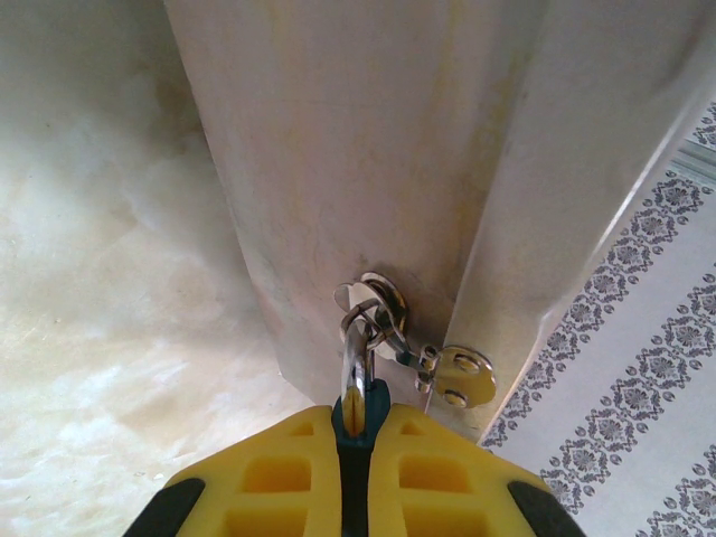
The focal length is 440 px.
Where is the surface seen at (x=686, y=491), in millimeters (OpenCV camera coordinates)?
(458, 299, 594)

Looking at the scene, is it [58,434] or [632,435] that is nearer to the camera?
[58,434]

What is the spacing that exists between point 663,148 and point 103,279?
0.140 meters

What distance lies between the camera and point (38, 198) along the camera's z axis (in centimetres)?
10.7

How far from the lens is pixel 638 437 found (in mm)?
630

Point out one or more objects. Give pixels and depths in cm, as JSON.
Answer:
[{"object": "padlock", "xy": [366, 406], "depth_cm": 8.2}, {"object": "key", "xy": [357, 373], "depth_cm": 8.2}]

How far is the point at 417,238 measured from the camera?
0.247 ft

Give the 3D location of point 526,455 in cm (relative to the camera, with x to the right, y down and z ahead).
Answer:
(27.2, 28.4, 67.7)

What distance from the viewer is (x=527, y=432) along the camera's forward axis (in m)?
0.684

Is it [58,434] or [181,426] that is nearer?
[58,434]

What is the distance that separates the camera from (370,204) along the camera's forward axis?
78 millimetres

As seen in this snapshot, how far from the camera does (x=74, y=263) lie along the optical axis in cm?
12.3

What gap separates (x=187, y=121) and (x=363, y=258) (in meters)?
0.070

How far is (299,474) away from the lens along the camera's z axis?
0.237 feet

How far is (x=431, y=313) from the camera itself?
3.32 inches

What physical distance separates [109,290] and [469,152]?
0.399ft

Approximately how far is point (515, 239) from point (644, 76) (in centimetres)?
2.5

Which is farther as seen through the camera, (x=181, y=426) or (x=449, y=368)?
(x=181, y=426)
